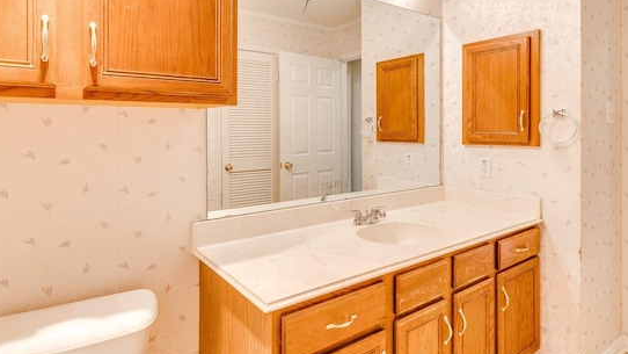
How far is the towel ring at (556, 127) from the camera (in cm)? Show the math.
Endpoints: (538, 126), (579, 126)
True span ~ 20.0 cm
Span in pixels = 579 - 538 = 41 px
Focal length ~ 380 px
Distance from the camera = focal length * true span / span in pixels = 380 * 20.0 / 41 = 185.4 cm
